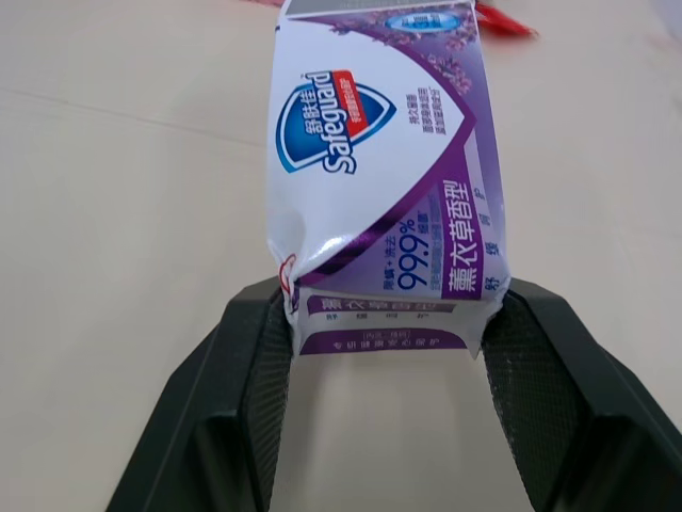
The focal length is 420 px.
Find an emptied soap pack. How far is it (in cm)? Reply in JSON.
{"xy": [387, 207], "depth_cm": 7.9}
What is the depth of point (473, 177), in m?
0.085
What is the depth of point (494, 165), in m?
0.090
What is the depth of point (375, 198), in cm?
8.0
